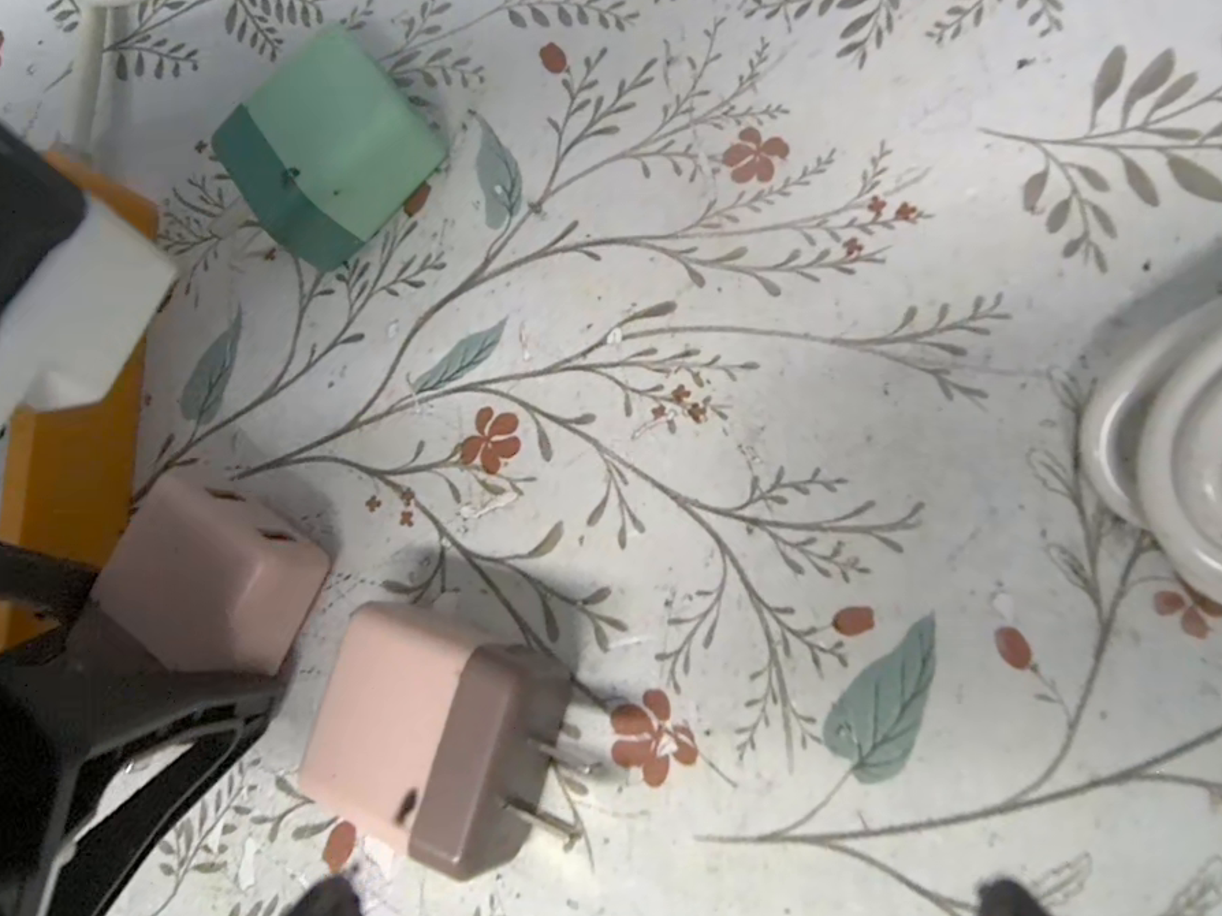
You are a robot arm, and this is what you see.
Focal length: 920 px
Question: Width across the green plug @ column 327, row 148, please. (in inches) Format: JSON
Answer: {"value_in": 1.8}

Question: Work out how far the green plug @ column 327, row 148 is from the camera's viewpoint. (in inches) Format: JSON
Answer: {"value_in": 9.0}

